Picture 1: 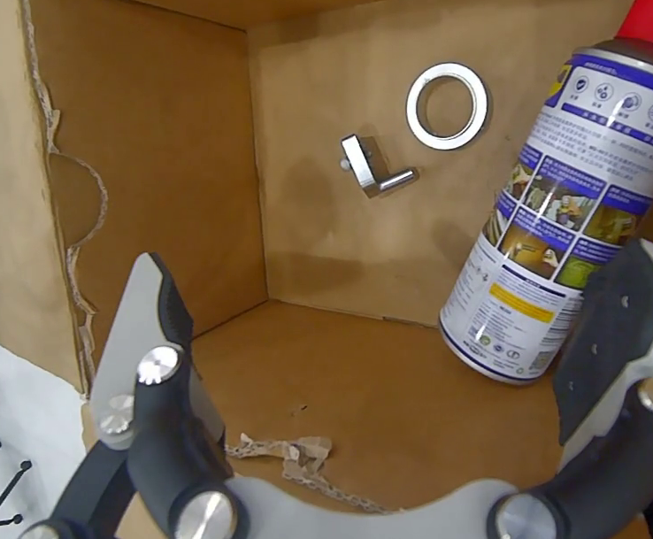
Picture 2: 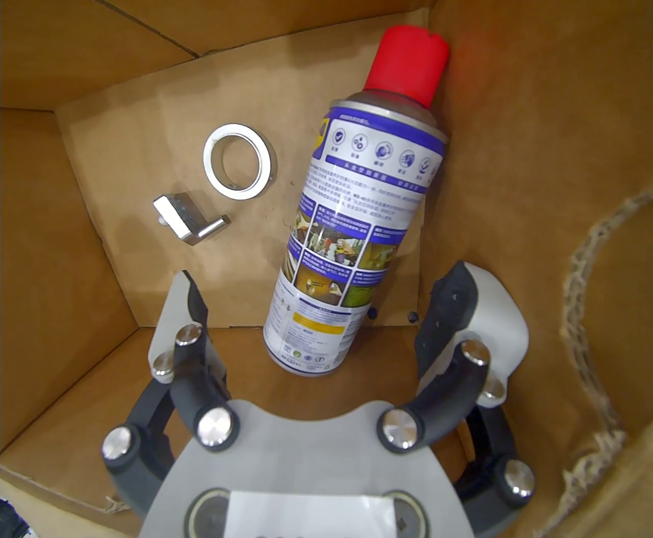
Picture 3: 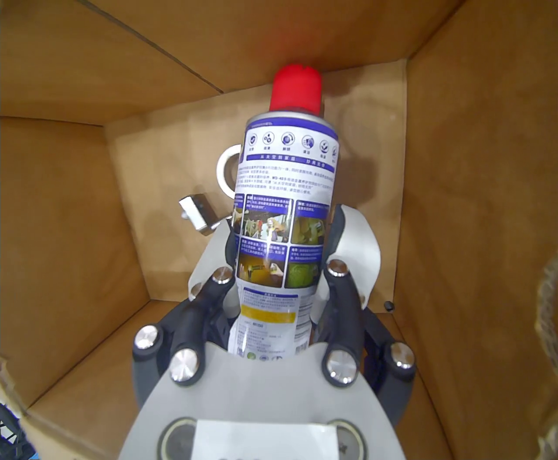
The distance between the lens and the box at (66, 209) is 17.7cm.
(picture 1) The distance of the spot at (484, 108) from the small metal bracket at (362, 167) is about 8.2cm.
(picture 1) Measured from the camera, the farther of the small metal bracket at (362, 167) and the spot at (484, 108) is the small metal bracket at (362, 167).
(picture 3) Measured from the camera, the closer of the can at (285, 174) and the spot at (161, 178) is the can at (285, 174).
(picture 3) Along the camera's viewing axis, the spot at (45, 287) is 15.8cm out.
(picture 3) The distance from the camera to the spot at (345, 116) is 16.2cm.
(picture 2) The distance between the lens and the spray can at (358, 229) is 11.9cm.
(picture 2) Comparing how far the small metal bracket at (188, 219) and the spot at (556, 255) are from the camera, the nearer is the spot at (556, 255).
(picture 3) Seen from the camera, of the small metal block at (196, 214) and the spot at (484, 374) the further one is the small metal block at (196, 214).
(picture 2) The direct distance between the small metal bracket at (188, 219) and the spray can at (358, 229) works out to 13.5cm.
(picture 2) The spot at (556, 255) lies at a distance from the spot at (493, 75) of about 6.8cm.
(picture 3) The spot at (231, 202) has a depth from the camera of 20.4cm.
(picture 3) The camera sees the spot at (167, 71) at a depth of 13.1cm.
